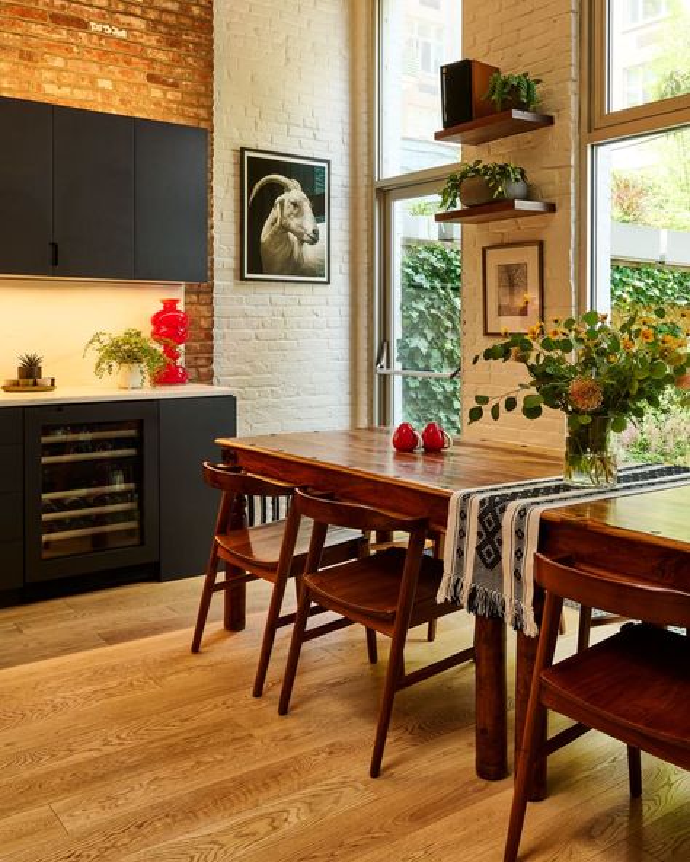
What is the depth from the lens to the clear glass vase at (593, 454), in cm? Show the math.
Opposite edges: (592, 415), (592, 484)
Actual size across the line of sight ≈ 20.6 cm
Apparent size = 484 − 415 = 69 px
Focal length ≈ 880 px
Distance = focal length × actual size / apparent size = 880 × 20.6 / 69 = 262.7 cm
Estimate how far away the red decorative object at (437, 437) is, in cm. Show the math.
Opposite edges: (435, 421), (435, 453)
Actual size across the line of sight ≈ 12.1 cm
Apparent size = 453 − 421 = 32 px
Distance = focal length × actual size / apparent size = 880 × 12.1 / 32 = 332.8 cm
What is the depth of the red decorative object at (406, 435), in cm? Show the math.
Opposite edges: (405, 421), (405, 453)
Actual size across the line of sight ≈ 12.0 cm
Apparent size = 453 − 421 = 32 px
Distance = focal length × actual size / apparent size = 880 × 12.0 / 32 = 330.0 cm
